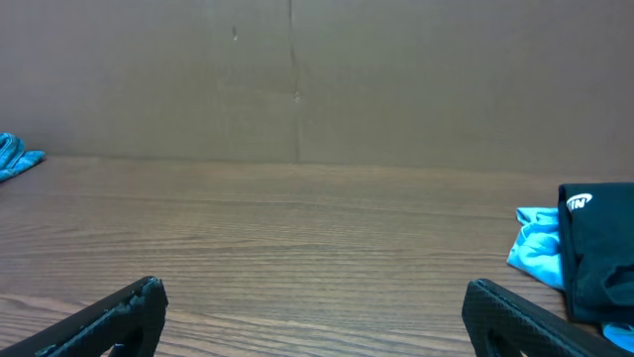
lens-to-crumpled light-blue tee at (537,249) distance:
359 millimetres.
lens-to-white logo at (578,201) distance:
352 millimetres.
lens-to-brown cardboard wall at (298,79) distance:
577 millimetres.
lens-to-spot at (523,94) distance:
534 millimetres.
